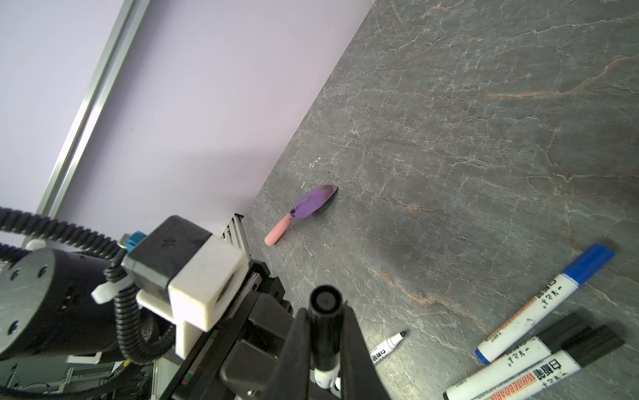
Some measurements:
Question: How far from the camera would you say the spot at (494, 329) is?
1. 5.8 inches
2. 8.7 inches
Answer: 2

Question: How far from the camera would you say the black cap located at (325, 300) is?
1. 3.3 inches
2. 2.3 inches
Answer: 1

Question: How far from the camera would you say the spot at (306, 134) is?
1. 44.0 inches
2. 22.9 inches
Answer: 2

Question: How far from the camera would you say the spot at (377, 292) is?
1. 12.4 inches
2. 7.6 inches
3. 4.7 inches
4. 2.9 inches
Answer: 1

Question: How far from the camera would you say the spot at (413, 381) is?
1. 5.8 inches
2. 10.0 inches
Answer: 2

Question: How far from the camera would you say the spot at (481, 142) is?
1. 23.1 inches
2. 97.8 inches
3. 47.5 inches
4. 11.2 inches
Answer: 4

